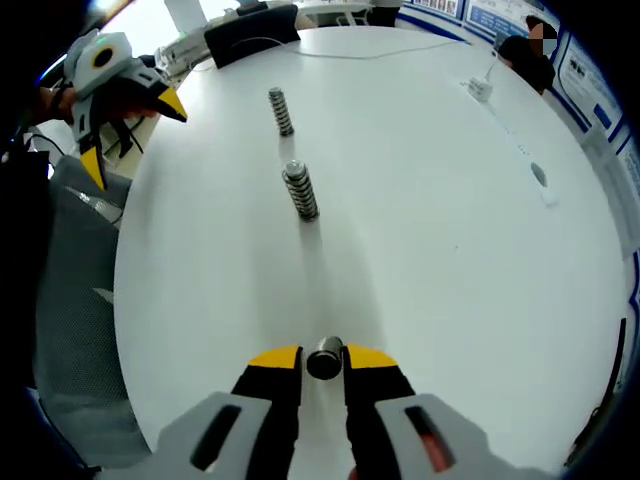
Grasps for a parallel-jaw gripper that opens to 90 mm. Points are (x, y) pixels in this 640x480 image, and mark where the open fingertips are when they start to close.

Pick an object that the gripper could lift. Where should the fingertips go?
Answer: [[270, 202], [337, 191]]

